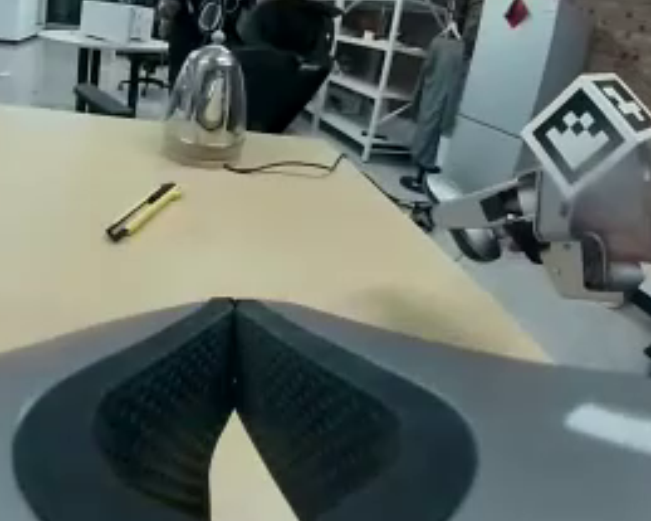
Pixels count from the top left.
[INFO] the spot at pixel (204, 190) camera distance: 0.57 m
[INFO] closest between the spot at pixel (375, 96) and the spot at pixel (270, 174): the spot at pixel (270, 174)
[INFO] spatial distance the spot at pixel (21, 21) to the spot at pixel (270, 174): 5.58 m
